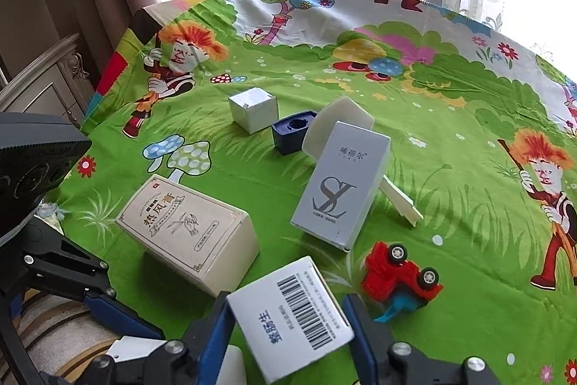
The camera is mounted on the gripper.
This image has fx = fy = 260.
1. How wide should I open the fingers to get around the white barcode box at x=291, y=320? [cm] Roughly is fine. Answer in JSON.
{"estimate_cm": 4}
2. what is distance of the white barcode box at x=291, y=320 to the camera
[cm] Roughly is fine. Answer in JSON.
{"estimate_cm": 9}
